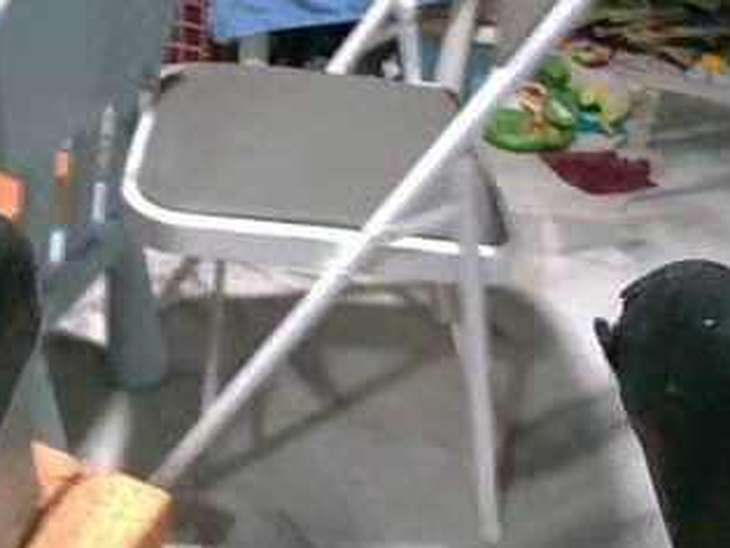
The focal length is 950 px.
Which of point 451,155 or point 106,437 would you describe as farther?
point 106,437

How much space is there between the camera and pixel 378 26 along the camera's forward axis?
3.685ft

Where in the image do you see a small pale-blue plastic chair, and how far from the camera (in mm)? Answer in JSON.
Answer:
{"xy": [85, 54], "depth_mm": 815}

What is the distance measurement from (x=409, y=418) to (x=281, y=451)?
0.580 ft

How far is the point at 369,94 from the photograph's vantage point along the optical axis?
108.1 centimetres

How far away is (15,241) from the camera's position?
0.099m

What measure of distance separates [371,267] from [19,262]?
2.520 feet

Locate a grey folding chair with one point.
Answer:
(399, 143)

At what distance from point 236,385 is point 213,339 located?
15.1 cm

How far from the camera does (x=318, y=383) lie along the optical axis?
1247mm

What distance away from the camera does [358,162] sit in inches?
37.06

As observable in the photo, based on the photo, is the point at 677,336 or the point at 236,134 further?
the point at 236,134

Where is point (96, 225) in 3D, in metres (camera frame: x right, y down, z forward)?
(-0.288, -0.052, 0.977)

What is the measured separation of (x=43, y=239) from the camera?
86.8cm

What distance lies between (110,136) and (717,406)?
35.75 inches

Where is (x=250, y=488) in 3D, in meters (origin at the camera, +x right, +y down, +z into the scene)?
(-0.135, 0.249, 1.088)

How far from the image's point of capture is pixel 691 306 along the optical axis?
9.7cm

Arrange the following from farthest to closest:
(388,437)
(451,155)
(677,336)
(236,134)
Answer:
(388,437) → (236,134) → (451,155) → (677,336)

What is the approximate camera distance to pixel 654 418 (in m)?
0.102
